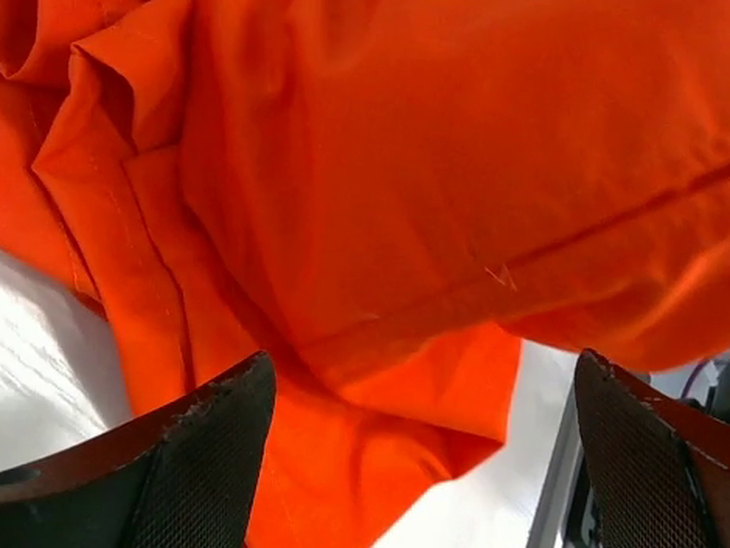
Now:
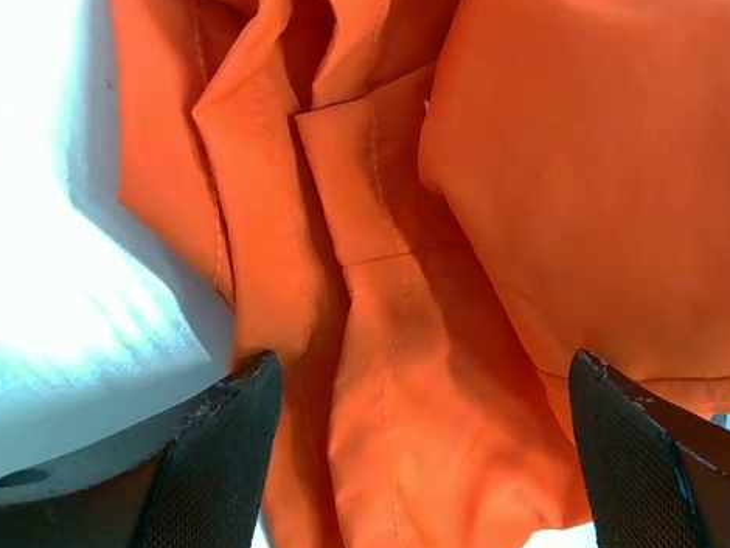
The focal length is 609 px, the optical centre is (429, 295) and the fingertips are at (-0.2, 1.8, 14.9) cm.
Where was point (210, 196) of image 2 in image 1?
[59, 229]
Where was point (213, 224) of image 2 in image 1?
[62, 249]
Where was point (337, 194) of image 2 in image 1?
[168, 217]
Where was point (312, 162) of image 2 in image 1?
[139, 196]
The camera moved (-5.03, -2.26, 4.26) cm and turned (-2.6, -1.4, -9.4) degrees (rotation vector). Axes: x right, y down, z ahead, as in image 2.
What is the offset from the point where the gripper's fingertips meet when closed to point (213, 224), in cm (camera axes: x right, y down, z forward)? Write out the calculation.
In image 1: (62, 249)
Lens distortion: small
Corrected for the turn = (62, 249) rotated by (2.6, 1.4, 9.4) degrees = (94, 164)
Disparity in x = 94 - 213 = -119 px
Pixels from centre = 94 - 429 = -335 px
Depth = (focal length · move right - pixels from centre · move ahead) / disparity = (609 · (-5.03) - (-335) · 4.26) / (-119) = (-3063.27 - (-1427.1)) / (-119) = -1636.17 / (-119) = 13.7 cm
Right of the camera = (x - centre x) · depth / focal length = (213 - 429) · 13.7 / 609 = -4.9 cm
Down from the camera = (y - centre y) · depth / focal length = (224 - 295) · 13.7 / 609 = -1.6 cm
Offset = (right, down, depth) - fingertips = (-4.9, -1.6, 13.7) - (-0.2, 1.8, 14.9) = (-4.7, -3.4, -1.2) cm
Would the fingertips close on that exact spot? no
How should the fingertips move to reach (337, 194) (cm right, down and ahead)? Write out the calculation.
In image 1: (168, 217)
Lens distortion: small
Corrected for the turn = (168, 217) rotated by (2.6, 1.4, 9.4) degrees = (202, 149)
Disparity in x = 202 - 337 = -135 px
Pixels from centre = 202 - 429 = -227 px
Depth = (focal length · move right - pixels from centre · move ahead) / disparity = (609 · (-5.03) - (-227) · 4.26) / (-135) = (-3063.27 - (-967.02)) / (-135) = -2096.25 / (-135) = 15.5 cm
Right of the camera = (x - centre x) · depth / focal length = (337 - 429) · 15.5 / 609 = -2.3 cm
Down from the camera = (y - centre y) · depth / focal length = (194 - 295) · 15.5 / 609 = -2.6 cm
Offset = (right, down, depth) - fingertips = (-2.3, -2.6, 15.5) - (-0.2, 1.8, 14.9) = (-2.1, -4.4, 0.6) cm
Would the fingertips close on that exact spot? no
